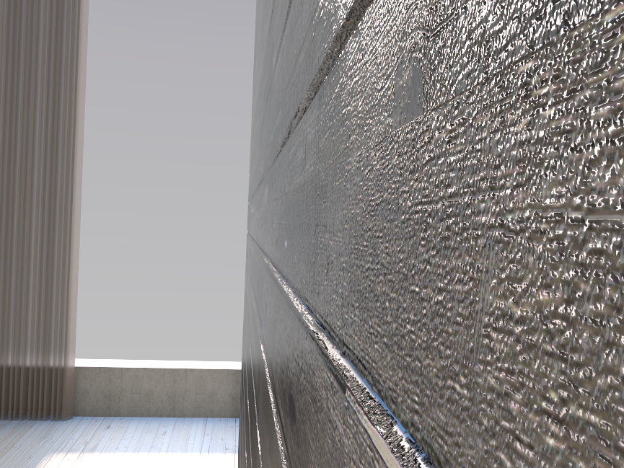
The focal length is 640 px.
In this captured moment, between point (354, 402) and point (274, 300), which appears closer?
point (354, 402)

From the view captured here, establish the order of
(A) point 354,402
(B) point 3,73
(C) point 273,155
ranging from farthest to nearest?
1. (B) point 3,73
2. (C) point 273,155
3. (A) point 354,402

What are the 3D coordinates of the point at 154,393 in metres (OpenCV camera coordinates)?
(-0.83, 0.84, 3.38)

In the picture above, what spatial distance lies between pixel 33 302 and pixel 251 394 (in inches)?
91.3

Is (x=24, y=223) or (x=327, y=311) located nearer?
(x=327, y=311)

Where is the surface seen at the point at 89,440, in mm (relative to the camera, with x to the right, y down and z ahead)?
(-1045, 967, 2995)

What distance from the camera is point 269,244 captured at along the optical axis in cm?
80

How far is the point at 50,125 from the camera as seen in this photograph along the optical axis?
126 inches

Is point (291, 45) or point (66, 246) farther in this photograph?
point (66, 246)

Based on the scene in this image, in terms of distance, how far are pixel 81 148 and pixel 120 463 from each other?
61.4 inches

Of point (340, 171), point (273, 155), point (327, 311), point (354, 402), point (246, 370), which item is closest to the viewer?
point (354, 402)

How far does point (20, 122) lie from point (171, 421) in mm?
1711

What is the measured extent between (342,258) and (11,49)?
3.44 m

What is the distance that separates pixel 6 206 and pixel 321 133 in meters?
3.26

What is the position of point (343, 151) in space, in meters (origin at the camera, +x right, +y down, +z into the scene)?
(0.01, -0.03, 0.25)

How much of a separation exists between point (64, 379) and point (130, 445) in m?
0.56

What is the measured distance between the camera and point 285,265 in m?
0.53

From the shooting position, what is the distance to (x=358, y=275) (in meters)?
0.21

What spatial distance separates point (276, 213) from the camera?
2.22 ft

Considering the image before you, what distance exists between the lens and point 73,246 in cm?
325

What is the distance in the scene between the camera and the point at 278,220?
635 millimetres

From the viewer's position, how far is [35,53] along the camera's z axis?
126 inches

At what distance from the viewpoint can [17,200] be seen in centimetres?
320
